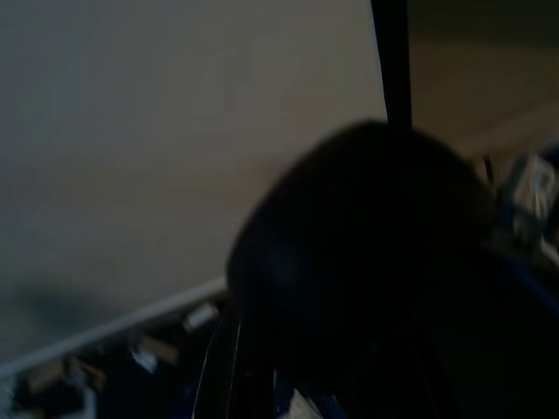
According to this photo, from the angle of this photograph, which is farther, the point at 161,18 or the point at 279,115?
the point at 279,115

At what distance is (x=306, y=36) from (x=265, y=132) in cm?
11.2

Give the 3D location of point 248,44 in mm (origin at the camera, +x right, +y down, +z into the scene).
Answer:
(-24, -138, 307)

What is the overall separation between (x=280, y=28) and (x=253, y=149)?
140mm

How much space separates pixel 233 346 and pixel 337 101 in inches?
13.61

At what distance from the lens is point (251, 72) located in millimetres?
330

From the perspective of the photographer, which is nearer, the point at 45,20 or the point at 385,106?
the point at 45,20

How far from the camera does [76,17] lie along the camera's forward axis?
0.850 ft

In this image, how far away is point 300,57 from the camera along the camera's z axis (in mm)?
328

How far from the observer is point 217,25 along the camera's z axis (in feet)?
0.945

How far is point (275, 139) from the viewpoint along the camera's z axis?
1.315ft

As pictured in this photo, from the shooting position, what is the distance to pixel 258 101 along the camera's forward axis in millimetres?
357

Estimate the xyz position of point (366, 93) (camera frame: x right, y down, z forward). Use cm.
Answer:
(9.9, -11.8, 38.1)

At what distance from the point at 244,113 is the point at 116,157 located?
142mm

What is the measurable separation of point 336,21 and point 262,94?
0.095 metres

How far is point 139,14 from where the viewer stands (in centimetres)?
26.8

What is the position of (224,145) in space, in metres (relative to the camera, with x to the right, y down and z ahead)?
(-0.057, -0.064, 0.391)

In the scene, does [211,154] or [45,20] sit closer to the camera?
[45,20]

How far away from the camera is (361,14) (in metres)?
0.307

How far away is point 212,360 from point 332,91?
13.36 inches

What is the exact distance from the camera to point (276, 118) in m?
0.379
